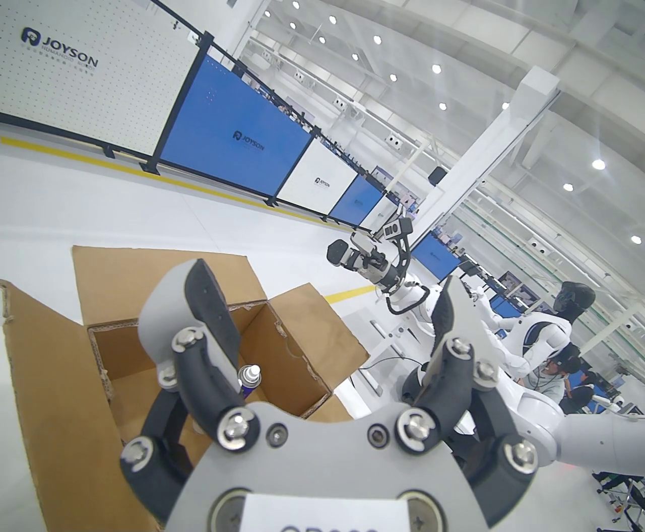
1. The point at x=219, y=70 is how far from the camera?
I'd estimate 1.82m.
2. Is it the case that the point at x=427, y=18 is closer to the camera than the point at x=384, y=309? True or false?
False.
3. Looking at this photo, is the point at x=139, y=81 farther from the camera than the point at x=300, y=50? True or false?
False.
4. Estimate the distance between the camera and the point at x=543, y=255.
Roughly 7.97m.
